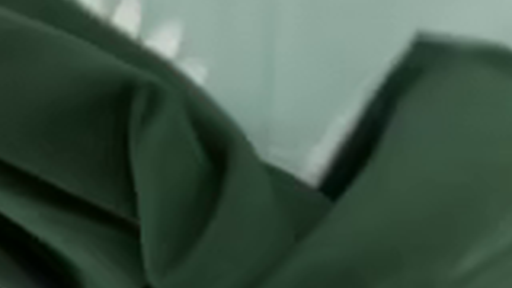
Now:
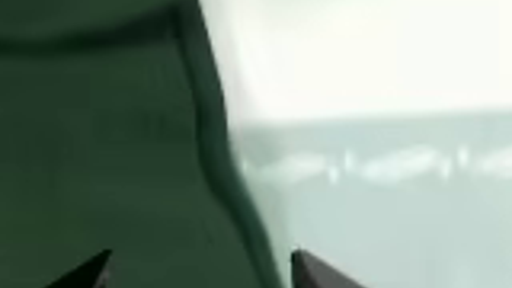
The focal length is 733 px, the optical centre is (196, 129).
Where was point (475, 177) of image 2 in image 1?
out of view
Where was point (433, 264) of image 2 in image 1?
out of view
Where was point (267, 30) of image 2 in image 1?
out of view
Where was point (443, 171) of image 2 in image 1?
out of view
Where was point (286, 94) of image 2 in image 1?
out of view
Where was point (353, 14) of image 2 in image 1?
out of view
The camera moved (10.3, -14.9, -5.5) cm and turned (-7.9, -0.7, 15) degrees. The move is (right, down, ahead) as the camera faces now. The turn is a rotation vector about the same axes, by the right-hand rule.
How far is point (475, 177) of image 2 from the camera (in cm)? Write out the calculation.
Same point in image 1: out of view, so can't triangulate
Depth by eye ≈ 24.2 cm
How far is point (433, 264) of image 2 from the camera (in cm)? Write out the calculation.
Same point in image 1: out of view, so can't triangulate
Depth by eye ≈ 26.2 cm
